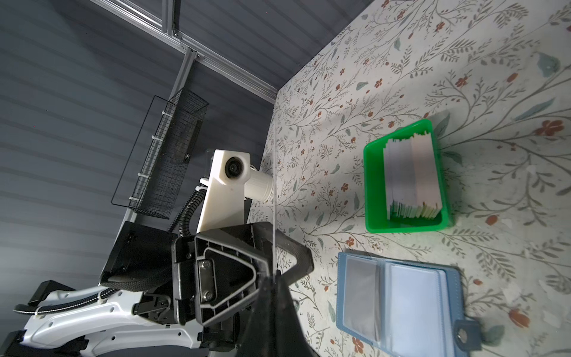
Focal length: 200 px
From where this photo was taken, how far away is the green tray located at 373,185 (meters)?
Close to 0.302 m.

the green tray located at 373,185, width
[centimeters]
Close to 9.9 cm.

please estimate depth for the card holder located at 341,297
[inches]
Around 12.3 in.

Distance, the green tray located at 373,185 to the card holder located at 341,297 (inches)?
Just about 6.7 in.

